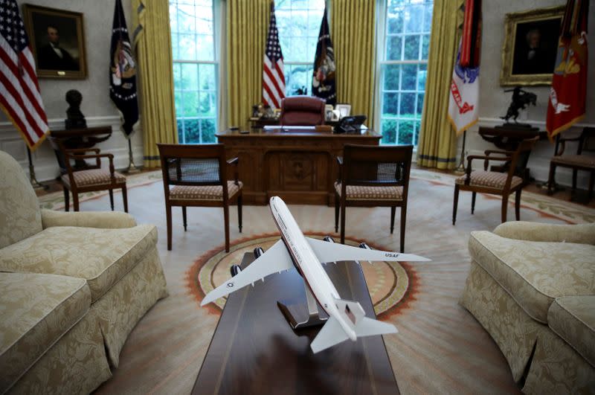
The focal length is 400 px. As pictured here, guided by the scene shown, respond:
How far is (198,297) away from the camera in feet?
8.20

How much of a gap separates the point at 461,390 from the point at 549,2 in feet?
18.7

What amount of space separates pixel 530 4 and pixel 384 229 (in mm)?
4240

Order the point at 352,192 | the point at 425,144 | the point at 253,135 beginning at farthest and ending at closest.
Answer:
1. the point at 425,144
2. the point at 253,135
3. the point at 352,192

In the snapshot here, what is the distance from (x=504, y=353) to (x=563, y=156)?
387cm

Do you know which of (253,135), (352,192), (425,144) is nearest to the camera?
(352,192)

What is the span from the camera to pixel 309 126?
16.9 feet

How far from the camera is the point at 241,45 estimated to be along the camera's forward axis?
6.97 meters

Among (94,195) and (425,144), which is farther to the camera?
(425,144)

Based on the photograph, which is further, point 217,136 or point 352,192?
point 217,136

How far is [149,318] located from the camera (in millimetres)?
2275

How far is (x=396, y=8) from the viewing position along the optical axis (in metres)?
6.92

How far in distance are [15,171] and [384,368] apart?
7.11 ft

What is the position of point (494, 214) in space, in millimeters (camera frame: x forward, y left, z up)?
(4211, -2066, -180)

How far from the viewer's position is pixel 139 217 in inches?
159

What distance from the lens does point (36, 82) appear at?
484 centimetres

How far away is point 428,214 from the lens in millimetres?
4195

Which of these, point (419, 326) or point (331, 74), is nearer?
point (419, 326)

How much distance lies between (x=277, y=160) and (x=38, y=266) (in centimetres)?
283

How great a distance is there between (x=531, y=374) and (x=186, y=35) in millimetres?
7034

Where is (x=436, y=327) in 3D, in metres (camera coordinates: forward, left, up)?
(2.20, -0.76, -0.71)

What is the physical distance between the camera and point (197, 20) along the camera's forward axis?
701cm

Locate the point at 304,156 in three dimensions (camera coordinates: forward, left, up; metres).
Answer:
(4.35, -0.08, 0.44)
